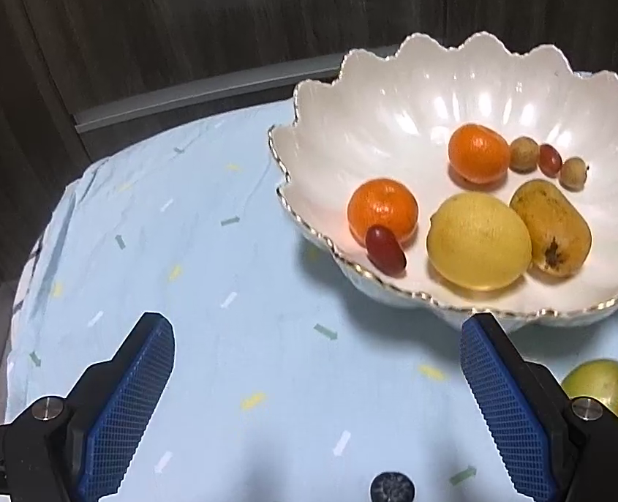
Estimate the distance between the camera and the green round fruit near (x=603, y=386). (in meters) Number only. 0.173
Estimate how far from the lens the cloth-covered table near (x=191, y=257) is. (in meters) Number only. 0.314
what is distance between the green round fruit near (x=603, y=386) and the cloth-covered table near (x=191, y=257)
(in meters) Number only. 0.270
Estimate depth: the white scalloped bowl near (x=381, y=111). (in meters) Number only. 0.357
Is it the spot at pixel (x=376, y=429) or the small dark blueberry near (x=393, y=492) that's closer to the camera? small dark blueberry near (x=393, y=492)
